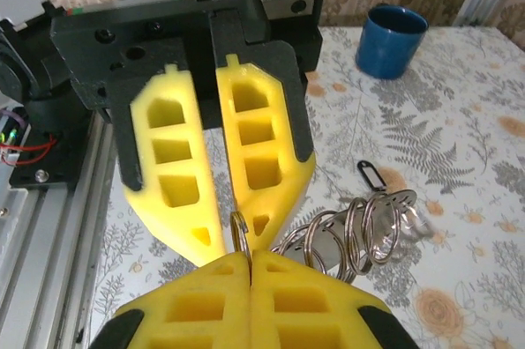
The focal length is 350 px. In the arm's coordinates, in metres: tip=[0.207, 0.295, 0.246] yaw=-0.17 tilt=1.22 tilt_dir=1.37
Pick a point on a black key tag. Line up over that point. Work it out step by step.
Black key tag: pixel (369, 173)
Spot straight below the gripper: below the image
Gap right in the image ~ 0.166 m
Gap up in the image ~ 0.217 m
Image right, in the arm's axes = (cos(yaw), sin(yaw)) = (cos(-0.17), sin(-0.17)) = (0.986, -0.169)
Image up, in the arm's axes = (-sin(yaw), cos(yaw)) = (0.169, 0.986)
Move = gap right * image right + gap up * image up = 0.166 * (0.986, -0.169) + 0.217 * (0.169, 0.986) = (0.200, 0.186) m
New position = tip + move = (0.207, 0.295) + (0.200, 0.186) = (0.407, 0.481) m
Length of the move = sqrt(0.200**2 + 0.186**2) = 0.273 m
Lined up already (within 0.02 m)? 0.273 >= 0.02, so no
